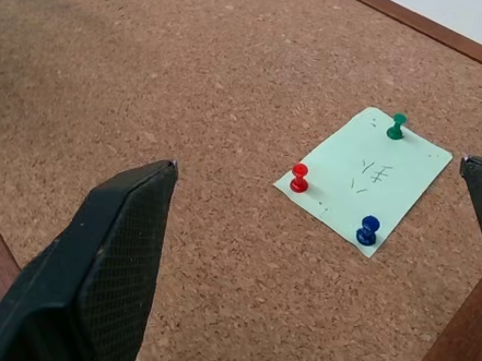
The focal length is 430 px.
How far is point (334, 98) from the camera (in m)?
0.231
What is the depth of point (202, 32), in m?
0.267
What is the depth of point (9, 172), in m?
0.180
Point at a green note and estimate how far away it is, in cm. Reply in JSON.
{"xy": [363, 175], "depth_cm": 19.3}
